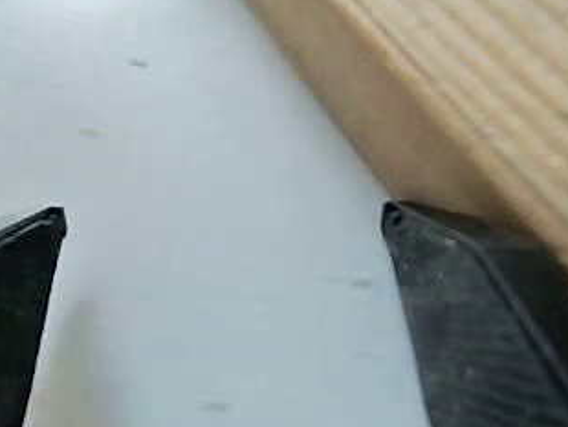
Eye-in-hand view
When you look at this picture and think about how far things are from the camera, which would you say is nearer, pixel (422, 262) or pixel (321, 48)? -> It's pixel (422, 262).
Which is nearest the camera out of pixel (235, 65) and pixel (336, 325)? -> That would be pixel (336, 325).
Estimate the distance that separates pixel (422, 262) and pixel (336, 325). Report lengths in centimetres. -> That's roughly 2.2 cm.
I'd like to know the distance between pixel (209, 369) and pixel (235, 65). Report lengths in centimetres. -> It comes to 7.2 cm.
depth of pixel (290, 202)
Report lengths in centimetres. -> Around 11.5 cm.
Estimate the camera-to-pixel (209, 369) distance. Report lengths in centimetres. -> Pixel (209, 369) sits about 10.0 cm away.
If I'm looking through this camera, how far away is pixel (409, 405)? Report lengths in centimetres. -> Looks like 9.5 cm.
